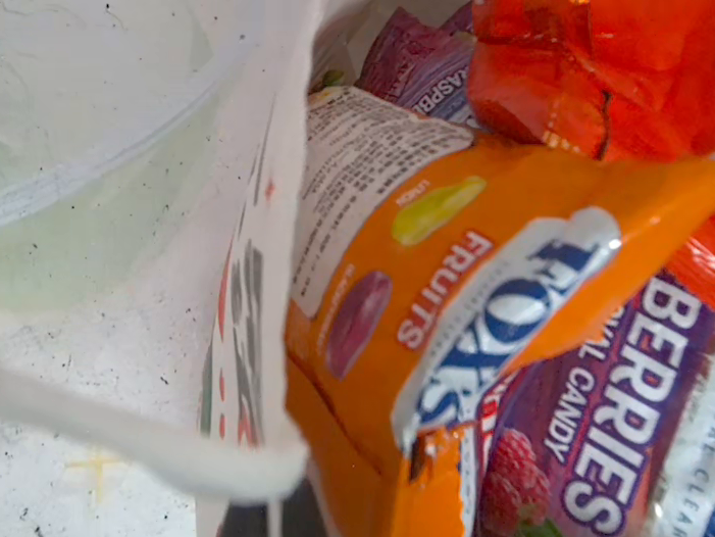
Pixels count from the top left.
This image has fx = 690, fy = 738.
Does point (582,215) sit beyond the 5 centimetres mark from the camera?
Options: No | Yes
Yes
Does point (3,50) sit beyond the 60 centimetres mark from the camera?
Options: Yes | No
No
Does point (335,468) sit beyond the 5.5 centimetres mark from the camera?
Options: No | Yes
Yes
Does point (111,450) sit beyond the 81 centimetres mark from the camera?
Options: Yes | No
No
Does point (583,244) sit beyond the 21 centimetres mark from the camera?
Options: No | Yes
No
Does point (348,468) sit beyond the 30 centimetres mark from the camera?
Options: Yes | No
No
